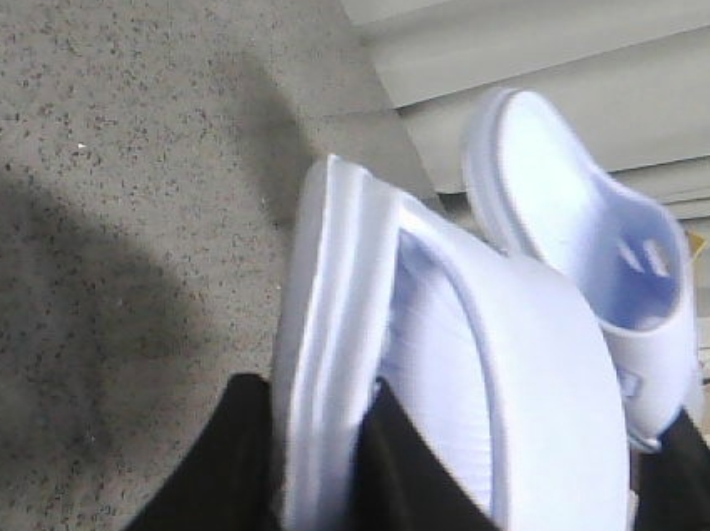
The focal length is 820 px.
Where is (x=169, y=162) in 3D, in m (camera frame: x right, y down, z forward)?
(-0.088, -0.049, 0.384)

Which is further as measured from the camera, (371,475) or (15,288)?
(15,288)

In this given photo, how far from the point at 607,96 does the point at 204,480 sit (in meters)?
0.798

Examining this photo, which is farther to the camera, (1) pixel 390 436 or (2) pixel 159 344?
(2) pixel 159 344

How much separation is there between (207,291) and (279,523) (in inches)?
12.69

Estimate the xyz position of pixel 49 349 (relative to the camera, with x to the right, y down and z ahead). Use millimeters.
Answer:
(-109, 30, 293)

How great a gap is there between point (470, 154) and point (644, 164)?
64.2 centimetres

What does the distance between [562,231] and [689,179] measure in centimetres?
70.2

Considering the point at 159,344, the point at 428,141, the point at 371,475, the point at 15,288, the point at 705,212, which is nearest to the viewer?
the point at 371,475

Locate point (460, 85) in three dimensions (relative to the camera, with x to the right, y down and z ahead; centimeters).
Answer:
(10.2, -17.4, 79.2)

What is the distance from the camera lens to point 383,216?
0.368ft

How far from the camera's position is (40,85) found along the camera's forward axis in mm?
300

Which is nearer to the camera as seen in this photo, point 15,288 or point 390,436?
point 390,436

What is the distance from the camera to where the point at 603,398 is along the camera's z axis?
148mm

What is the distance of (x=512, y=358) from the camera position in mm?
133

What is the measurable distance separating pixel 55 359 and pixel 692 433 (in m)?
0.340

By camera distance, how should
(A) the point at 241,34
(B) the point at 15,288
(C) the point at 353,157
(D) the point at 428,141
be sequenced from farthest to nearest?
(D) the point at 428,141 > (C) the point at 353,157 > (A) the point at 241,34 > (B) the point at 15,288

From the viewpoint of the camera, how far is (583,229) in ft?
1.116

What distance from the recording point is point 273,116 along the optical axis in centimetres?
51.3

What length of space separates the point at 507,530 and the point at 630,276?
233mm

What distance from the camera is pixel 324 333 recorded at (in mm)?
99

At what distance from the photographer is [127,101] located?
1.163ft

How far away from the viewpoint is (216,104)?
438mm
